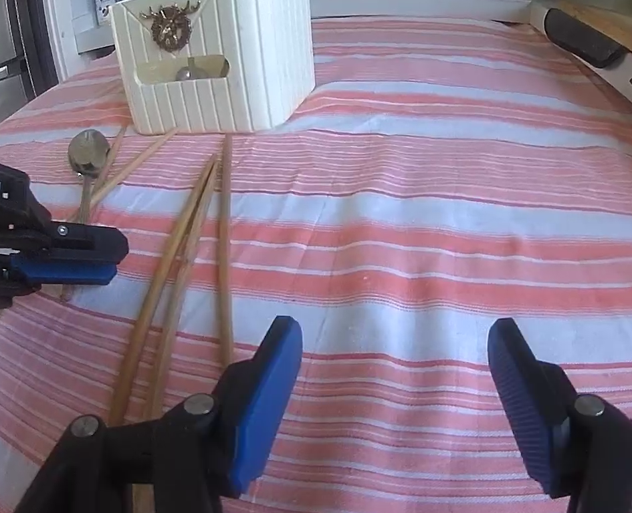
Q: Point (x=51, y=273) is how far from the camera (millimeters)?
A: 172
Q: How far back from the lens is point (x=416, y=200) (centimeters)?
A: 22.3
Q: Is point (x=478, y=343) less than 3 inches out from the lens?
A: No
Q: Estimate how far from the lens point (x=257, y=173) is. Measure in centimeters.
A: 26.6
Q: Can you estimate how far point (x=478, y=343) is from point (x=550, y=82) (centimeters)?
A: 35.9
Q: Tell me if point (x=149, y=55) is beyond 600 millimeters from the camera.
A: No
